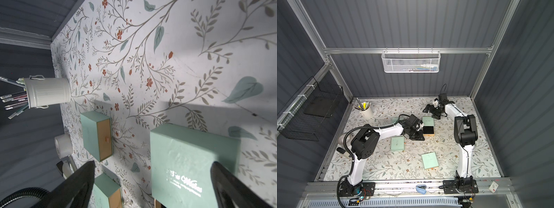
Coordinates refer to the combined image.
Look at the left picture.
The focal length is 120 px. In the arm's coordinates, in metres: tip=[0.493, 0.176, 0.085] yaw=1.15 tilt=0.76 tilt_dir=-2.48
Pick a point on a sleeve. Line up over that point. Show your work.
Sleeve: at (190, 162)
Spot straight below the gripper: (177, 148)
Error right in the image ≈ 0.014 m
Error up in the image ≈ -0.008 m
Image right, in the arm's axes = (cos(yaw), sin(yaw)) = (cos(1.15), sin(1.15)) = (0.408, 0.913)
Image up, in the arm's axes = (-sin(yaw), cos(yaw)) = (-0.913, 0.408)
Move = error right · image right + error up · image up = 0.014 · (0.408, 0.913) + (-0.008) · (-0.913, 0.408) = (0.013, 0.010) m
Target = tip + move = (0.493, 0.176) + (0.013, 0.010) = (0.506, 0.186) m
Length of the move = √(0.013² + 0.010²) = 0.016 m
Lined up before the move (within 0.02 m)? 0.016 < 0.02, so yes
